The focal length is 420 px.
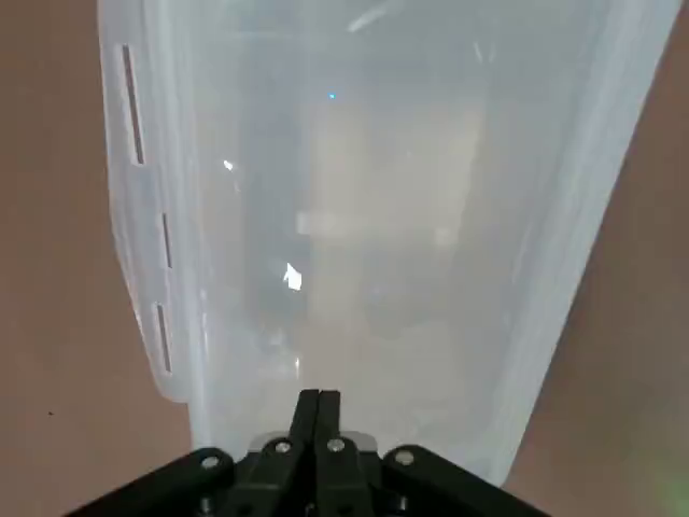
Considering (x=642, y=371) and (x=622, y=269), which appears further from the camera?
(x=642, y=371)

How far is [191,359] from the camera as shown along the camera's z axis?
303mm

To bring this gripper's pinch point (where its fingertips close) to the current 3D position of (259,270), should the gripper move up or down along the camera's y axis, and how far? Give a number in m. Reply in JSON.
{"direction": "up", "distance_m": 0.048}

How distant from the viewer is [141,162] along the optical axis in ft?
0.81

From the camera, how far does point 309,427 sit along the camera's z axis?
0.12m

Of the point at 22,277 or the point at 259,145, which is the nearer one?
the point at 259,145

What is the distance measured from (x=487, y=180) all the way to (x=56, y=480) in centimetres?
45.5

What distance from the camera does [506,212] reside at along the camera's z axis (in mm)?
257

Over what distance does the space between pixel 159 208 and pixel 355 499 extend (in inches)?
8.90

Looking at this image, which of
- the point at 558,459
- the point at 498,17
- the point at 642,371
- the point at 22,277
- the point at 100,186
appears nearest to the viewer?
the point at 498,17

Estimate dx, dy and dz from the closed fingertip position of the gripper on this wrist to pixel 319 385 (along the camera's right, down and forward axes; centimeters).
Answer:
(-1.1, 3.6, 14.8)

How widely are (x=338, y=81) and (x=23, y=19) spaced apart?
17.4 cm

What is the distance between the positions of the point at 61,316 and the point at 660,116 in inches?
16.46

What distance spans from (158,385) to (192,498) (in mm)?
260

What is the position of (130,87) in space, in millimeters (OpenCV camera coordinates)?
(-119, -96, 229)

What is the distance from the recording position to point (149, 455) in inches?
14.57

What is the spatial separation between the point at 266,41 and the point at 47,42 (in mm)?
125

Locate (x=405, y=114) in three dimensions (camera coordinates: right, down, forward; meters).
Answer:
(0.033, -0.082, 0.234)

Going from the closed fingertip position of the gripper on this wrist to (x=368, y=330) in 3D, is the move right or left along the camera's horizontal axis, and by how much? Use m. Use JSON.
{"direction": "right", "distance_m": 0.024}

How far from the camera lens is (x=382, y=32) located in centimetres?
21.7

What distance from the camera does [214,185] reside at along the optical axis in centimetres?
25.0

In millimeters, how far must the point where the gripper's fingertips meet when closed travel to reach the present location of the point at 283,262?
127

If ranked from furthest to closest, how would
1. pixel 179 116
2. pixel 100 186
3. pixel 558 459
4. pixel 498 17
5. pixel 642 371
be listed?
pixel 558 459 > pixel 642 371 > pixel 100 186 > pixel 179 116 > pixel 498 17

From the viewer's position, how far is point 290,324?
0.933ft

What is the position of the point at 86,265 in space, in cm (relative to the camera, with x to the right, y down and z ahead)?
(-18.2, 0.4, 29.0)

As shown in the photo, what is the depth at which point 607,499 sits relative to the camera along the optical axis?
0.39 m

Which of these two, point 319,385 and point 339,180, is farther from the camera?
point 319,385
